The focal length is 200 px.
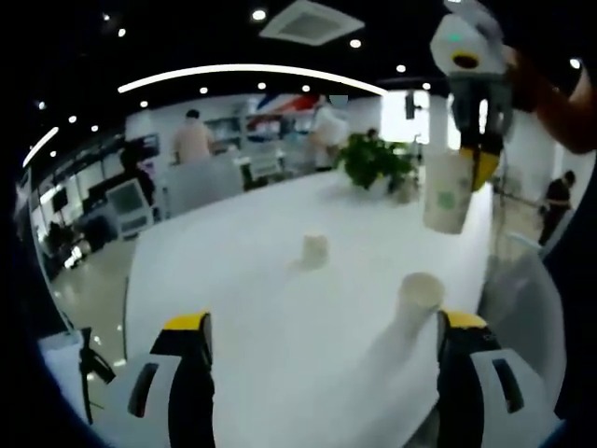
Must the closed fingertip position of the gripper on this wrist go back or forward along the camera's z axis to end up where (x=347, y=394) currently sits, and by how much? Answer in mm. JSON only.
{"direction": "forward", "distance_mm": 81}

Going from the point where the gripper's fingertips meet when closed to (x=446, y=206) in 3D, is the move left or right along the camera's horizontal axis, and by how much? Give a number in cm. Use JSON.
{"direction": "right", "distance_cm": 13.9}

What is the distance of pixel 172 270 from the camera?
46.5cm

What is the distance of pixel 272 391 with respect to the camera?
0.210 m

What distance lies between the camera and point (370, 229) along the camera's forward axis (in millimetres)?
635

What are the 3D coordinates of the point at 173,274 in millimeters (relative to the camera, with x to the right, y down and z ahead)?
(-413, 129, 446)

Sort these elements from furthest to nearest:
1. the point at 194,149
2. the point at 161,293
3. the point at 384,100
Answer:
the point at 384,100
the point at 194,149
the point at 161,293

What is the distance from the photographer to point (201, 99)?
3.496m

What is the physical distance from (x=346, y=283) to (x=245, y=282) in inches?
9.13

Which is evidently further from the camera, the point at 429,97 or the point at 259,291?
the point at 429,97

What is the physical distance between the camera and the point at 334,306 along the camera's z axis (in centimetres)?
36.3

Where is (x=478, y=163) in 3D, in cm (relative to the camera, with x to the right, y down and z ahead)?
(16.4, -6.7, 14.5)

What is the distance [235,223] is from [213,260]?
248 mm

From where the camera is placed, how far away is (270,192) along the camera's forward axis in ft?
3.545

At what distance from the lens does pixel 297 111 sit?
208.27 inches

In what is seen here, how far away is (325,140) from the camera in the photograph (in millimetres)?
1580

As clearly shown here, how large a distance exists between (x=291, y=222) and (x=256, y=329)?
443 mm

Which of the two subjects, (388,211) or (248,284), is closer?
(248,284)

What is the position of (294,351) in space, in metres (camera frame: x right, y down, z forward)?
(-0.039, 0.197, 0.277)

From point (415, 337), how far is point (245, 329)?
0.302m

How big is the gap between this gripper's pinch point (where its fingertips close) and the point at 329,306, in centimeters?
26.0

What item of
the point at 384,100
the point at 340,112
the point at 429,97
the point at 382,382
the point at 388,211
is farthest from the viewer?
the point at 384,100

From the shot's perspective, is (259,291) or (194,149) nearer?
(259,291)

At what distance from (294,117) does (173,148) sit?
448.8 cm

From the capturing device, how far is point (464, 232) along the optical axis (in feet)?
1.884

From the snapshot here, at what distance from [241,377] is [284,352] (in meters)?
0.086

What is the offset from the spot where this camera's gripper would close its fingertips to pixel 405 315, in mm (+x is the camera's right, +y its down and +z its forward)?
(133, 79, 135)
